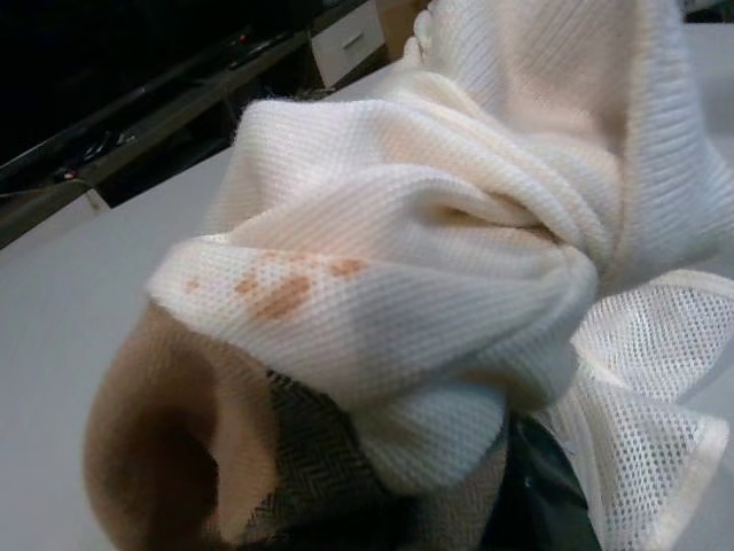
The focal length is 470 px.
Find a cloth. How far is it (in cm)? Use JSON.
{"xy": [404, 257], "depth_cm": 5.2}
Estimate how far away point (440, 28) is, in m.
0.06
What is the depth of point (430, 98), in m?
0.06
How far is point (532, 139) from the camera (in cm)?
6.0
